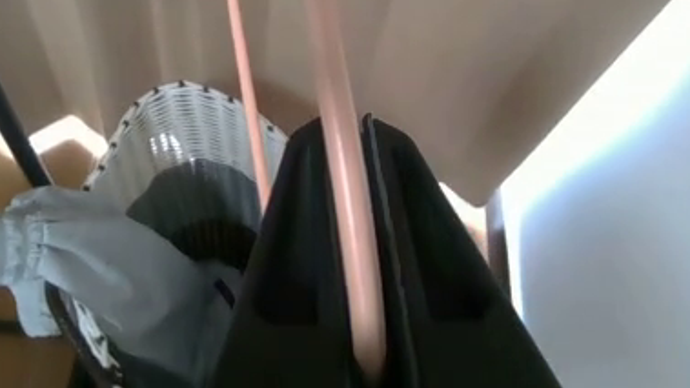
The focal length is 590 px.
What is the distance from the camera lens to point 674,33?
0.757m

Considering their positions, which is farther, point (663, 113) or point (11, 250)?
point (663, 113)

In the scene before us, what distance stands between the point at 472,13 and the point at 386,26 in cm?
13.1

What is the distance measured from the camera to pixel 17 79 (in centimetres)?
96.7

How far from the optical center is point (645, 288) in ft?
2.628

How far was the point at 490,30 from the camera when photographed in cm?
86.4

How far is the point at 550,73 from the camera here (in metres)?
0.895

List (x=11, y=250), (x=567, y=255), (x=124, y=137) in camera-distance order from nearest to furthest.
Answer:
(x=11, y=250) < (x=124, y=137) < (x=567, y=255)

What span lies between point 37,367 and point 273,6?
26.87 inches

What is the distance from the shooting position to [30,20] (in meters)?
0.837

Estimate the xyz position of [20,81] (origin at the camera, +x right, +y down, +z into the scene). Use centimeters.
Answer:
(-55.3, -19.2, 96.9)

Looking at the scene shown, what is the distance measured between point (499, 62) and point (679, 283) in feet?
1.286

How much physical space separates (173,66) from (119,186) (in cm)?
30.8

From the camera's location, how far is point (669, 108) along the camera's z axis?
2.522ft

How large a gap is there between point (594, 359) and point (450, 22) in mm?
530

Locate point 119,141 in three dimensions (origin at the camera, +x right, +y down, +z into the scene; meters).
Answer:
(-0.282, -0.066, 0.724)

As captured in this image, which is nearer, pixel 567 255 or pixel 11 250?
pixel 11 250

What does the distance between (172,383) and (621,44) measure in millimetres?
765

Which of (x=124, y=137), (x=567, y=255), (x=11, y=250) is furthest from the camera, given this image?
(x=567, y=255)

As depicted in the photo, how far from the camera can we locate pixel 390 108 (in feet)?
3.452

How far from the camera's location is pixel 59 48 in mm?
916

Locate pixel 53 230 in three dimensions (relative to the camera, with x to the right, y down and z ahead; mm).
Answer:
(-277, 35, 550)

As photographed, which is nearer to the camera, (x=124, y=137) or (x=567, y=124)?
(x=124, y=137)
